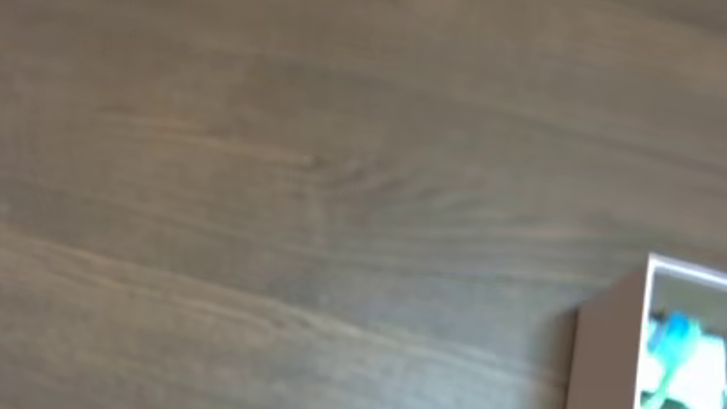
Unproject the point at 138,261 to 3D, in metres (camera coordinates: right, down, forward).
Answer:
(-0.159, 0.041, 0.420)

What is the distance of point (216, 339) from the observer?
399mm

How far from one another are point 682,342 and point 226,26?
1.417ft

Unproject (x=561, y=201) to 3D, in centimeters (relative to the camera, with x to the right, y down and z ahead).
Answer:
(15.8, -0.2, 46.5)

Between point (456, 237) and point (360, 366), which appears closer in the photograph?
point (360, 366)

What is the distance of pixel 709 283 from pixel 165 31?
45.2 cm

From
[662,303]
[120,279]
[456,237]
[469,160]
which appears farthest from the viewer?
[469,160]

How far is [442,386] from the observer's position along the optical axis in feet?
1.29

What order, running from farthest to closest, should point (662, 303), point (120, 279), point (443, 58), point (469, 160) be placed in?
point (443, 58) → point (469, 160) → point (120, 279) → point (662, 303)

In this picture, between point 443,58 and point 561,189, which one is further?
point 443,58

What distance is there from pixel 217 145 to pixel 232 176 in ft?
0.10

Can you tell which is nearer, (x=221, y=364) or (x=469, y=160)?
(x=221, y=364)

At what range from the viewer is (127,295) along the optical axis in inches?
16.05

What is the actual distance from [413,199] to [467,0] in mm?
213

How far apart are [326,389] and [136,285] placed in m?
0.15

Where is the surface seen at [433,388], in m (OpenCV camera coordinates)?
(0.048, 0.126, 0.394)

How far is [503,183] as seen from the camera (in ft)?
1.54

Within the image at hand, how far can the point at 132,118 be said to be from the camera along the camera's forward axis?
47.1 centimetres

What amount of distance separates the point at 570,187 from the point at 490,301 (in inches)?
4.80

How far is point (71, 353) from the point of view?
1.272 ft

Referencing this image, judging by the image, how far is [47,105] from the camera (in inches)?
18.51

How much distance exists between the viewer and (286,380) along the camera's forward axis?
390mm

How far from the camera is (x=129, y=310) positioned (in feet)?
1.32
